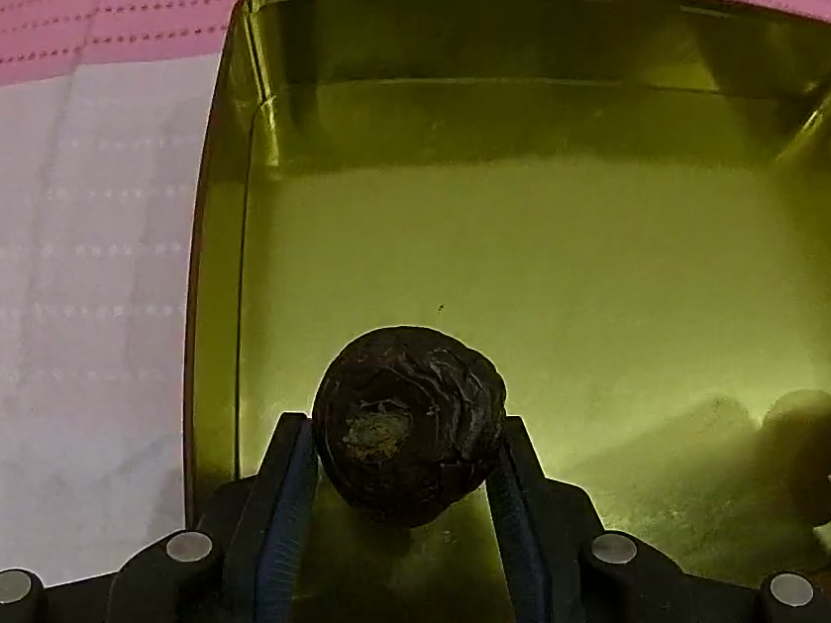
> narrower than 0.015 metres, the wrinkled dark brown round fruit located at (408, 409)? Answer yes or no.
No
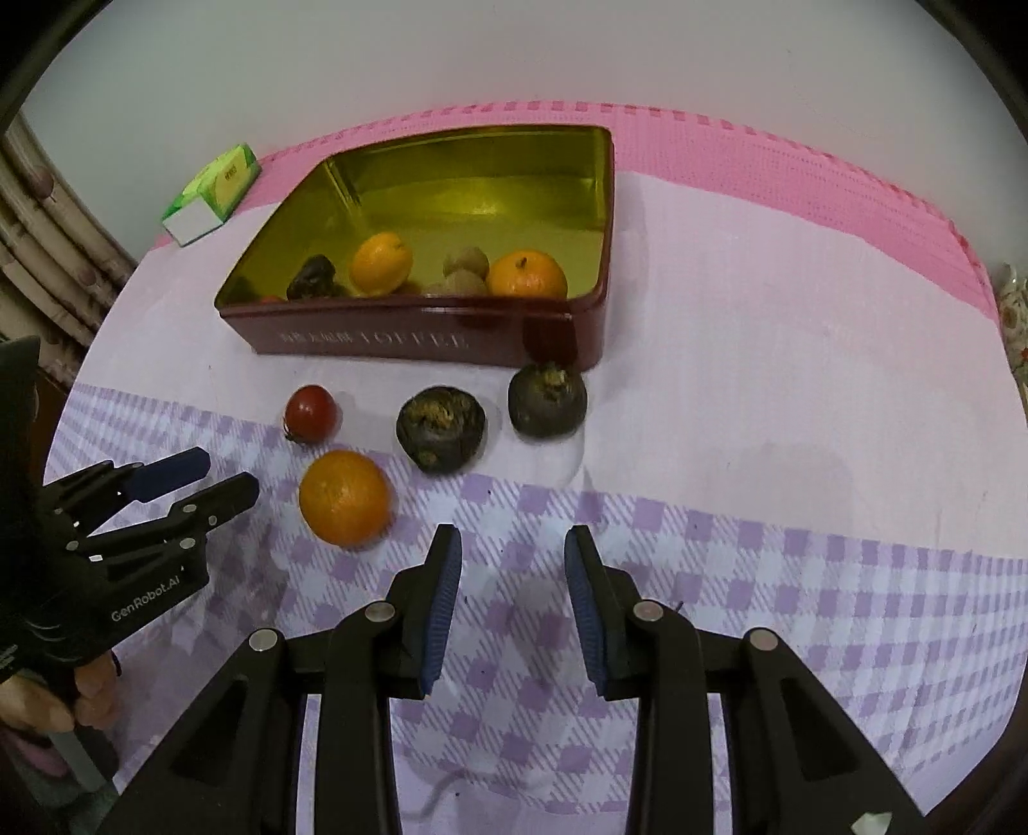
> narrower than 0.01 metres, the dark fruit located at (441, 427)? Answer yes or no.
No
